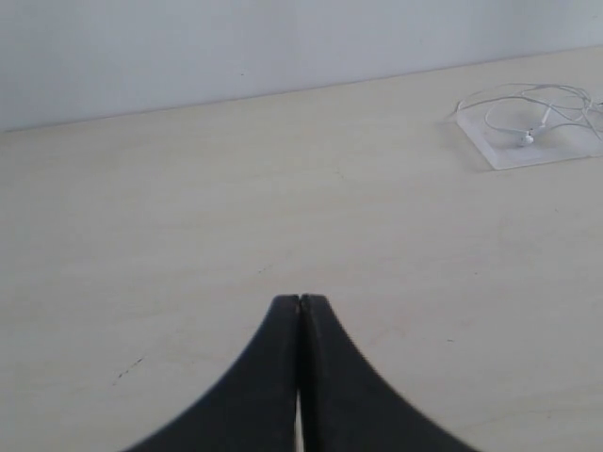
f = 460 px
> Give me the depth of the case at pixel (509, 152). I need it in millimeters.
476 millimeters.
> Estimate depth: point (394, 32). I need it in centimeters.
63.3 centimeters.
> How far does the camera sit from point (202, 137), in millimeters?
586 millimeters.
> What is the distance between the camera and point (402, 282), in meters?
0.351 meters.
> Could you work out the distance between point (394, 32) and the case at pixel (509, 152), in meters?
0.254 meters.
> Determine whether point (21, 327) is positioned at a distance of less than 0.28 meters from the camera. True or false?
False.
